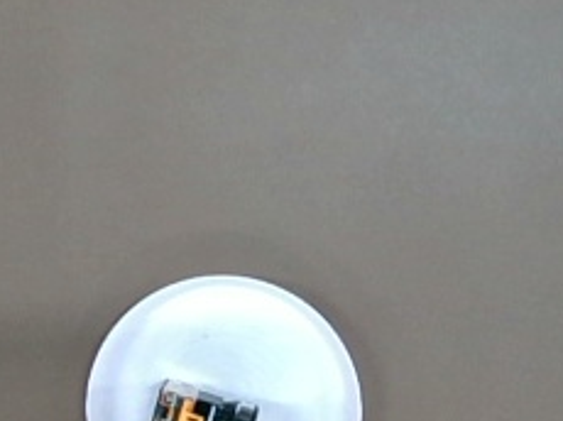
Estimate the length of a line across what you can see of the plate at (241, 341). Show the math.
True size ≈ 18.4 cm
Edges: (86, 409), (361, 409)
Size in the image = 361 - 86 = 275 px
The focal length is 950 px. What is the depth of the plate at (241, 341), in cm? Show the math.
Distance = focal length * true size / size in the image = 950 * 18.4 / 275 = 63.6 cm
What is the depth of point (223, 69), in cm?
61.2
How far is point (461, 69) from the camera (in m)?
0.61
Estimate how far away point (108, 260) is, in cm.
63.7
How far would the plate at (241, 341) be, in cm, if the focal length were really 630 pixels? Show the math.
Distance = focal length * true size / size in the image = 630 * 18.4 / 275 = 42.2 cm
